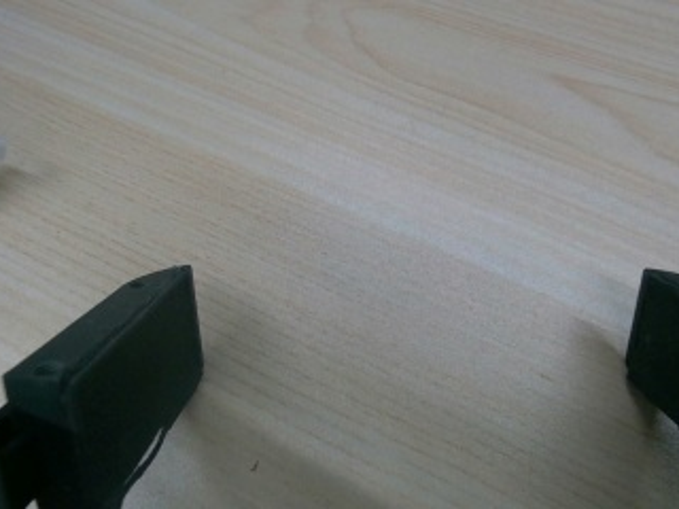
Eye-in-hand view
Question: how far between pixel (90, 117) and pixel (175, 141)
A. 0.007 m B. 0.028 m C. 0.014 m D. 0.054 m
Answer: B.

Question: how far between pixel (215, 221) and pixel (389, 463)
A. 0.025 m B. 0.015 m C. 0.042 m D. 0.069 m
Answer: D.

Question: how far between pixel (453, 416) and pixel (478, 355)
A. 0.014 m B. 0.063 m C. 0.030 m
Answer: A.

Question: What's the camera's distance to pixel (478, 355)?
A. 0.141 m B. 0.096 m
Answer: B.

Question: is pixel (234, 370) behind pixel (175, 141) depth-wise
A. Yes B. No
Answer: B.

Question: closest to cam between pixel (90, 117) and pixel (389, 463)?
A. pixel (389, 463) B. pixel (90, 117)
Answer: A.

Question: Would pixel (215, 221) be more than 0.2 m from the camera in this shot?
A. No B. Yes
Answer: A.

Question: From this vantage point, how far off is pixel (453, 416)?
A. 0.091 m B. 0.194 m
Answer: A.

